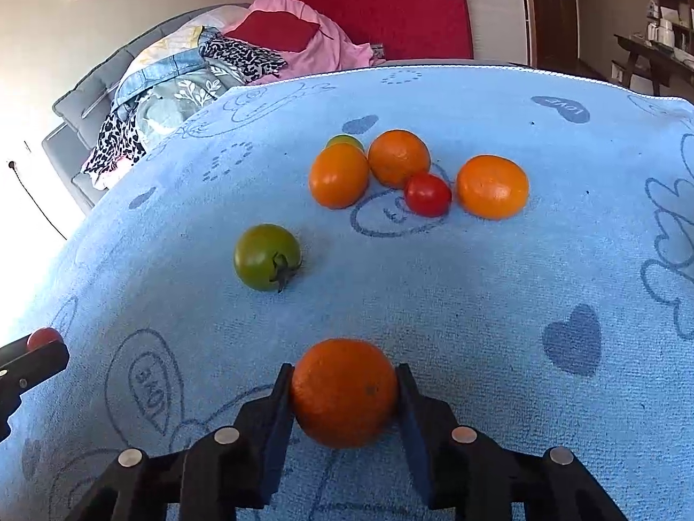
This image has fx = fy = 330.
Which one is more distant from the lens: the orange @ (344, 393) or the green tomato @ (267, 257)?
the green tomato
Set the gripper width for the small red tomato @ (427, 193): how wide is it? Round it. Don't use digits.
three centimetres
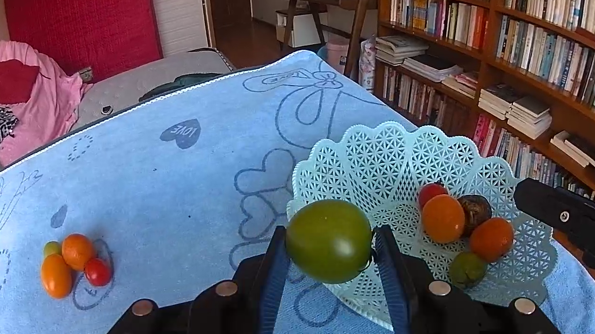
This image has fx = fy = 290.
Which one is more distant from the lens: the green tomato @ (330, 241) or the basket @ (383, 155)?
the basket
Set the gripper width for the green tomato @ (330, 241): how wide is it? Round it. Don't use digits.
three centimetres
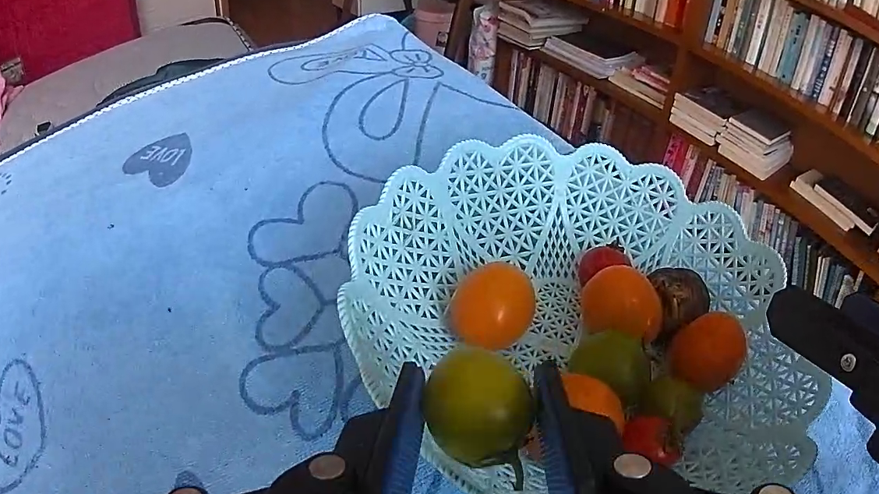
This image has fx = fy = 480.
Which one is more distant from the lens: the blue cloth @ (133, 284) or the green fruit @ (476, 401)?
the blue cloth
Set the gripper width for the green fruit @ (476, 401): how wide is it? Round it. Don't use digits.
three centimetres
